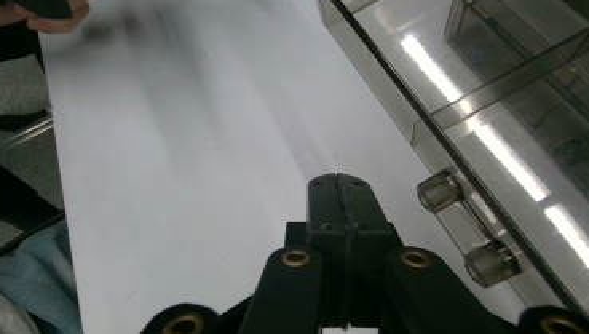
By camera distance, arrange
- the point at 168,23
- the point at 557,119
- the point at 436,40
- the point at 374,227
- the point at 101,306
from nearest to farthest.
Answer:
the point at 374,227 < the point at 557,119 < the point at 101,306 < the point at 436,40 < the point at 168,23

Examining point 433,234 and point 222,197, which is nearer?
point 433,234

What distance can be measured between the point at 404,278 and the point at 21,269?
0.40 meters

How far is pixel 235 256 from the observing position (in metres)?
0.20

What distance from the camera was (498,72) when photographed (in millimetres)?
193

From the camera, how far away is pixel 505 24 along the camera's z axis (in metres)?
0.17

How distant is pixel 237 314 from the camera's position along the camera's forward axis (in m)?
0.06

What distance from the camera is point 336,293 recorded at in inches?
2.98

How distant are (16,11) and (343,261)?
0.962 ft

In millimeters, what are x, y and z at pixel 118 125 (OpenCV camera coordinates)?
(-128, -30, 255)

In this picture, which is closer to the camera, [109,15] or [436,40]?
[436,40]

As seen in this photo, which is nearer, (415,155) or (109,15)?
(415,155)

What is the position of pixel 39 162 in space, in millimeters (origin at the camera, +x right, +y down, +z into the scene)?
(-882, -16, 1204)

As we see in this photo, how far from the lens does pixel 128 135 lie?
250 mm

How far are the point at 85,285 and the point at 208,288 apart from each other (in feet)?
0.26

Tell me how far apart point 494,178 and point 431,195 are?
0.10 metres

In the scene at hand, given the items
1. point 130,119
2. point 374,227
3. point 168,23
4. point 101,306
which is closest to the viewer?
point 374,227

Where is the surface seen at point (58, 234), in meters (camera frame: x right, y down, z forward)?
(-0.248, 0.071, 0.364)

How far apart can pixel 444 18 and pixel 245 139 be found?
15.8 centimetres

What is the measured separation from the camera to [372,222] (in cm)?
7.7

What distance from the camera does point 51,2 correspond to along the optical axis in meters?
0.15

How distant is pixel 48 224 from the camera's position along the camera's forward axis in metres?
0.47

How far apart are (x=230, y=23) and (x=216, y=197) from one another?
14.6 centimetres
